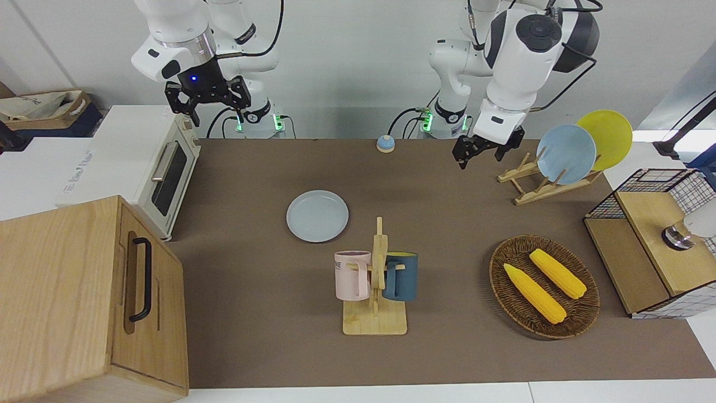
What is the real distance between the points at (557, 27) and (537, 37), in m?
0.04
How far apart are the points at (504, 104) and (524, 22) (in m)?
0.13
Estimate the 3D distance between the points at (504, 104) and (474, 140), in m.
0.13
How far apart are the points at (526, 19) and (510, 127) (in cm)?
17.4
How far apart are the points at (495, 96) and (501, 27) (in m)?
0.11
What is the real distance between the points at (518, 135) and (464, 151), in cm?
12.2
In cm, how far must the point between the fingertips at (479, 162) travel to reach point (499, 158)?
4.7
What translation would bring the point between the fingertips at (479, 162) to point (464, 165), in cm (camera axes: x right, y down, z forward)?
-4.3, 1.0, -2.7
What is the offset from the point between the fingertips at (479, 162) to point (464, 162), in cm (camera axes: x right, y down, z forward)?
-4.7, 0.3, -3.4
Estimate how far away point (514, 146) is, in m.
0.78
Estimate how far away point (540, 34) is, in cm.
51.6
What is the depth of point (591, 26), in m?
0.57
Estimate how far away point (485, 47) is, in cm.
65.3
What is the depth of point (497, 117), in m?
0.62
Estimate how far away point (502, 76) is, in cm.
57.8
